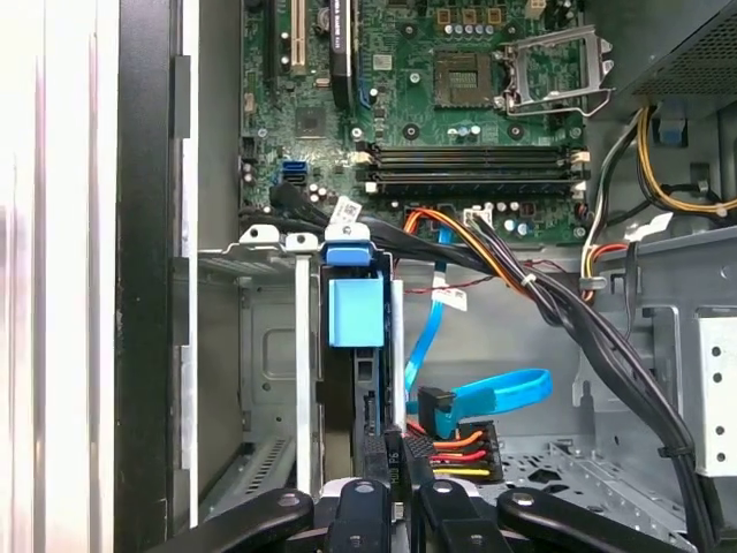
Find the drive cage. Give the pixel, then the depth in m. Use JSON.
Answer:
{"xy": [278, 347], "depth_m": 0.329}

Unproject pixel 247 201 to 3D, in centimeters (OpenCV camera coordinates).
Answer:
(-8.1, -5.5, 31.3)

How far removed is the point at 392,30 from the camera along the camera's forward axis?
328mm

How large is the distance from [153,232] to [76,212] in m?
0.228

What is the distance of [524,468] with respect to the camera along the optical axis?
0.976 ft

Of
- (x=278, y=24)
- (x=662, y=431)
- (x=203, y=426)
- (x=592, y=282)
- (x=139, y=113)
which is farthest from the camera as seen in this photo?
(x=278, y=24)

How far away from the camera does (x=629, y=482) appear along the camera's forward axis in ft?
0.884

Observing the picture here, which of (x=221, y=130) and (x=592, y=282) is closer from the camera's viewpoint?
(x=221, y=130)

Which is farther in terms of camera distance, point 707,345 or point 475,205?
point 475,205

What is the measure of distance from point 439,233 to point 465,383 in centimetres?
11.8

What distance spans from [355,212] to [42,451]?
0.954 feet

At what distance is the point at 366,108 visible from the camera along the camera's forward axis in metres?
0.316

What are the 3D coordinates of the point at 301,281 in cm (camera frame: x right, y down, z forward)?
(-2.5, 0.0, 18.1)

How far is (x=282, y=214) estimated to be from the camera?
0.931ft

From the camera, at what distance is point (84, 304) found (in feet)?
1.093

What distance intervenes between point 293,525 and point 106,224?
311 mm

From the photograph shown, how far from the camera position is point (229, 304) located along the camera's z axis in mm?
303

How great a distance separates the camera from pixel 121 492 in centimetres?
15.6
